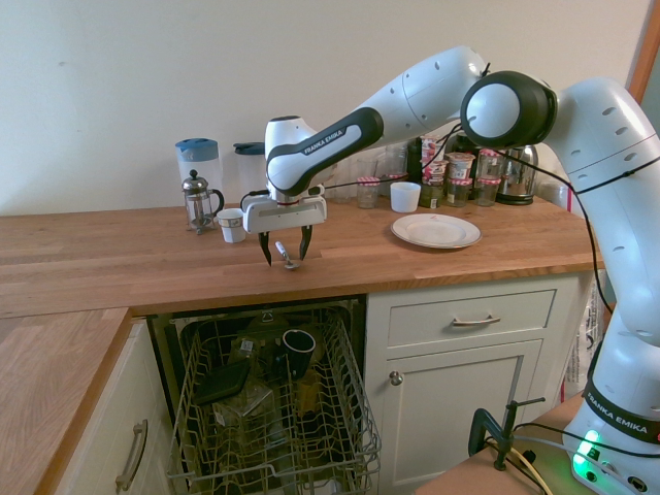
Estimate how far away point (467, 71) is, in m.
0.62
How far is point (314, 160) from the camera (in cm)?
74.4
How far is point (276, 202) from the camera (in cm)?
94.4
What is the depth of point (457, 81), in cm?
62.2
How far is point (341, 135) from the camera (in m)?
0.71
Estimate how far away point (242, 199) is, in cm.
92.2
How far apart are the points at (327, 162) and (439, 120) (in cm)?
20.1
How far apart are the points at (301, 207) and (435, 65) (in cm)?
45.1
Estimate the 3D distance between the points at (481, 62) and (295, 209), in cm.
50.2
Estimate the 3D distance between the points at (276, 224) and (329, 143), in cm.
30.2
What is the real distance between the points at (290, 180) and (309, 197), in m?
0.18
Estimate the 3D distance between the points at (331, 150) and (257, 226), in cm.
30.6
